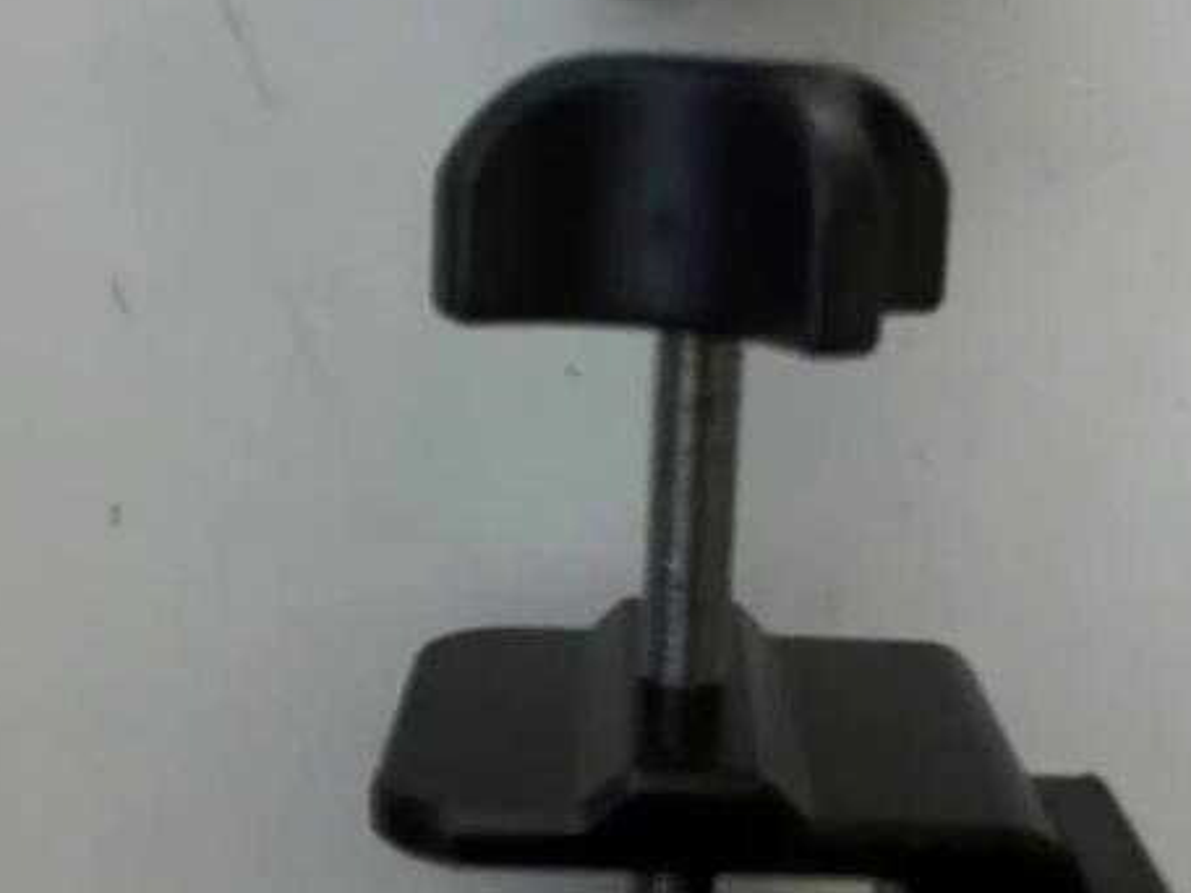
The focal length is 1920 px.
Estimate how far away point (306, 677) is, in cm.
19.4
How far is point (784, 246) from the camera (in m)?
0.131
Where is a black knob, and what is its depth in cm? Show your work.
Pixel: (677, 194)
Opposite edges: (440, 185), (946, 218)
Apparent size = √((946 - 440)² + (218 - 185)²) = 507 px
Real size ≈ 3.7 cm
Depth = focal length × real size / apparent size = 1920 × 3.7 / 507 = 14.0 cm
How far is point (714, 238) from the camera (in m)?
0.132
